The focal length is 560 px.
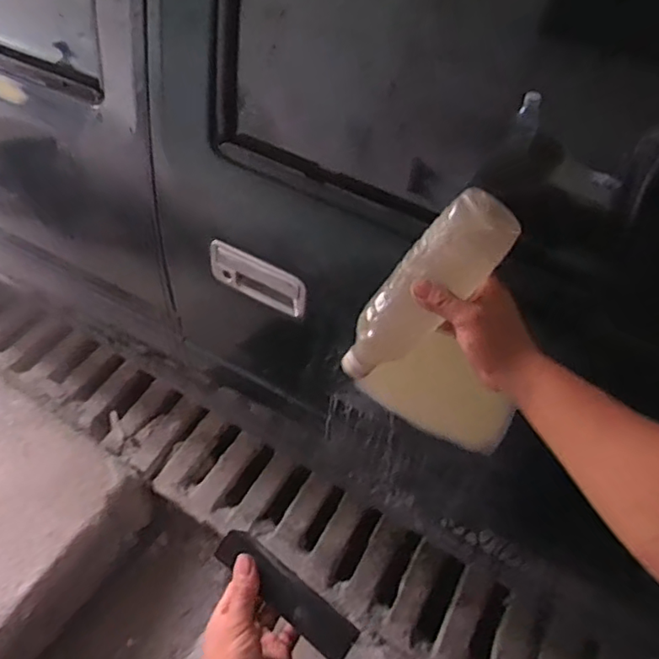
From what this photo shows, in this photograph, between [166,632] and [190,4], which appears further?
[166,632]

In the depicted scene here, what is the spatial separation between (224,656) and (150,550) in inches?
53.72

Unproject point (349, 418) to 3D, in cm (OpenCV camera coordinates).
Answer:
(3.2, 14.5, 92.9)

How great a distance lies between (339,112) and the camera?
1990 millimetres

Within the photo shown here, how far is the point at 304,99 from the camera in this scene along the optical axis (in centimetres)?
195.8

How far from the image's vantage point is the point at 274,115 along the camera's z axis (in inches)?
77.54

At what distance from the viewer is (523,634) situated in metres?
1.471

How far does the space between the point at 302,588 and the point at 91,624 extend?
4.369 feet

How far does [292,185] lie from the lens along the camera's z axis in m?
0.697

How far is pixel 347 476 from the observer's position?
1.201 m

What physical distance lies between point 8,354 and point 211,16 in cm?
183.7

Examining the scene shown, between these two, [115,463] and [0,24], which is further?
[0,24]

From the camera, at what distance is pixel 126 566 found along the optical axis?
1.642 metres

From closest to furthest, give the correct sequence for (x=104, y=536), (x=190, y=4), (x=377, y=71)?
(x=190, y=4), (x=104, y=536), (x=377, y=71)

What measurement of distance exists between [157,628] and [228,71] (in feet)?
5.156

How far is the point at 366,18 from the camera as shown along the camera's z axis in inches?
69.69

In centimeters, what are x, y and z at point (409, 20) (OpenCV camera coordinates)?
(22.9, -89.0, 159.7)

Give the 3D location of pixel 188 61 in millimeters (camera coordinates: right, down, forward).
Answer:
(-168, -320, 659)

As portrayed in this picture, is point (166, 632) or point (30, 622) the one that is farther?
point (166, 632)

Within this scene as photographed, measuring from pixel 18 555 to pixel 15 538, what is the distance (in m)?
0.056

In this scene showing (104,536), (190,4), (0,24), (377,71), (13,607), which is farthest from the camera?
(0,24)

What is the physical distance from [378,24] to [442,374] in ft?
4.630

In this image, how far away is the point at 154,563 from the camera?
169.0 cm
